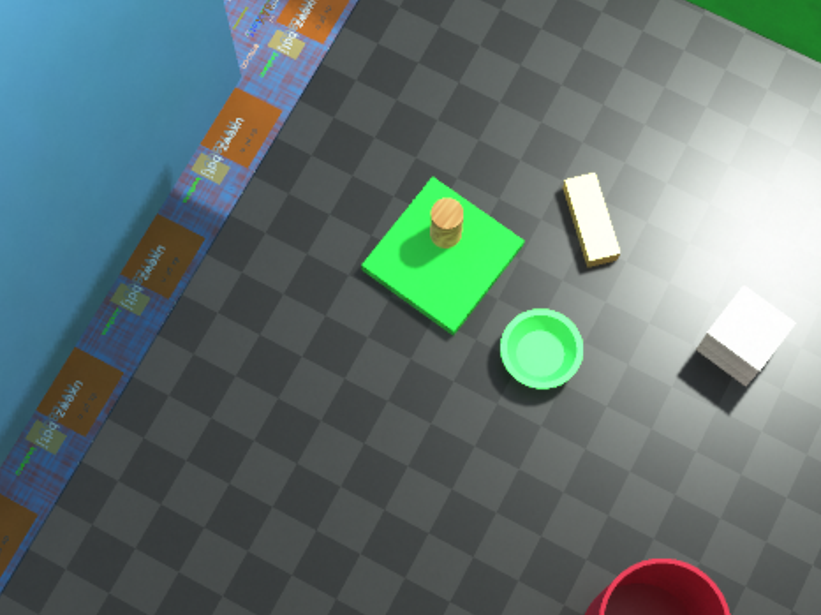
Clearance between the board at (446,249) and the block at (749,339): 14.7 cm
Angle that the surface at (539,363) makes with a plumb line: 90 deg
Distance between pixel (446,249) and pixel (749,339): 22.7 cm
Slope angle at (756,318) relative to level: 0 deg
